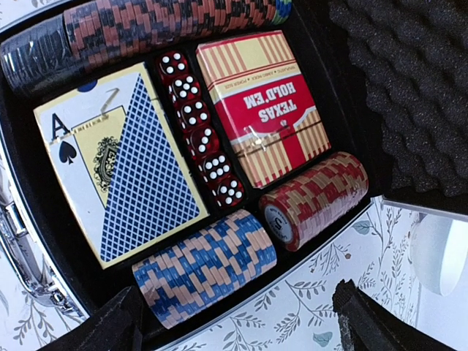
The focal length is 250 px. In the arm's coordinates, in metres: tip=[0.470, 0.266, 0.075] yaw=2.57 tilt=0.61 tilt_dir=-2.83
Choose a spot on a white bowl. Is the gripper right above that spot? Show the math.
White bowl: at (439, 239)
Where the gripper would land: (221, 284)
Gap right in the picture ~ 0.237 m
Gap up in the picture ~ -0.020 m, ignoring height (the point only appears above the landing spot because of the viewpoint)
Picture right, in the arm's axes = (cos(yaw), sin(yaw)) = (cos(2.57), sin(2.57)) = (-0.841, 0.541)
Picture up, in the arm's axes = (-sin(yaw), cos(yaw)) = (-0.541, -0.841)
Move = gap right * picture right + gap up * picture up = 0.237 * (-0.841, 0.541) + (-0.020) * (-0.541, -0.841) = (-0.188, 0.145) m
New position = tip + move = (0.470, 0.266) + (-0.188, 0.145) = (0.282, 0.411) m
Distance to move = sqrt((-0.188)**2 + 0.145**2) = 0.237 m
Lined up (within 0.02 m)? 0.237 >= 0.02, so no
